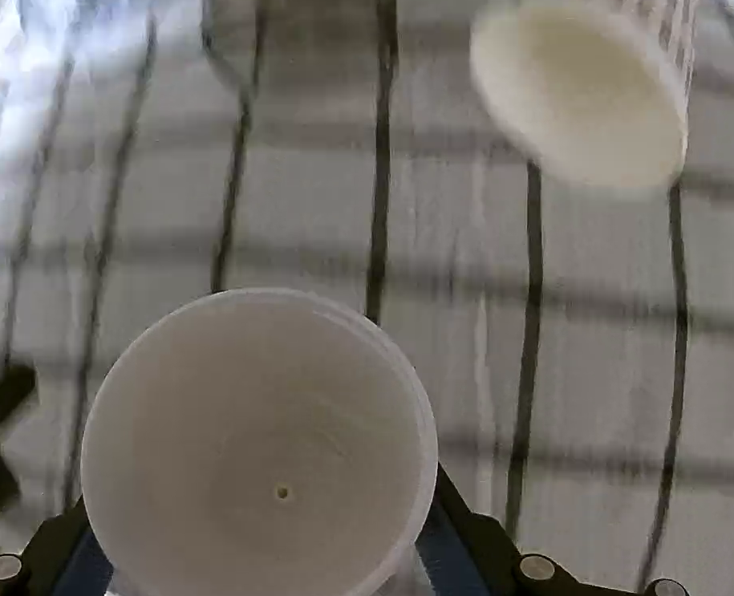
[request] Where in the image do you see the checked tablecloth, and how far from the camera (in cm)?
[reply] x=541, y=287, 17 cm
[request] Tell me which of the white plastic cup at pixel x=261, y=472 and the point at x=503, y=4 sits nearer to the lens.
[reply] white plastic cup at pixel x=261, y=472
